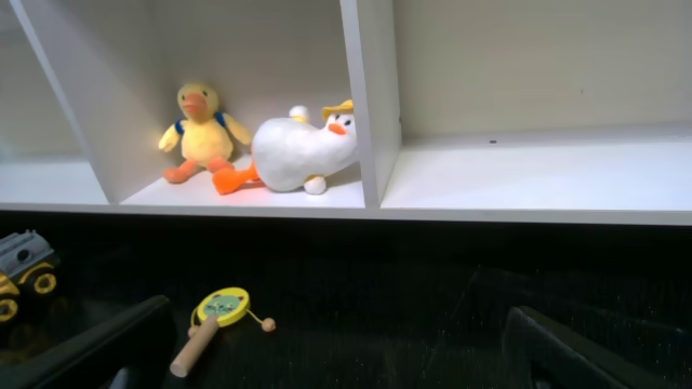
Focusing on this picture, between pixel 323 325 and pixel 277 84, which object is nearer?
pixel 323 325

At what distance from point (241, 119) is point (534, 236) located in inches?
16.23

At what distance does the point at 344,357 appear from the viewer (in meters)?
0.292

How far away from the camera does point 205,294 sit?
389 millimetres

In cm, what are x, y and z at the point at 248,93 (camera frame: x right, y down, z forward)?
(-13.4, -14.6, 49.3)

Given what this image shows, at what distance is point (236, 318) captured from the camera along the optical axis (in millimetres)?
337

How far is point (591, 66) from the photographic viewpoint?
1.327 ft

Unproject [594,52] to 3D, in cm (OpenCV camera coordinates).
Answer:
(28.3, -16.5, 39.8)

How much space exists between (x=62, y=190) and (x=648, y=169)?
2.254ft

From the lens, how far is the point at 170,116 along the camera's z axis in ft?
1.636

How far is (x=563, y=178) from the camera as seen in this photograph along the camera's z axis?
0.328 m

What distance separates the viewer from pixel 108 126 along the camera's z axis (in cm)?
40.5

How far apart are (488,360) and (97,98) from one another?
0.469 metres

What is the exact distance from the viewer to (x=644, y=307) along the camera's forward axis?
0.295 meters

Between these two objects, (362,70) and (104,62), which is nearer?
(362,70)

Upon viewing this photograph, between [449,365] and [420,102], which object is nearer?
[449,365]

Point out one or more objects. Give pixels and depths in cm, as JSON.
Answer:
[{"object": "rattle drum", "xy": [217, 311], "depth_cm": 34.1}]

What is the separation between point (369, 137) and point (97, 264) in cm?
42.9
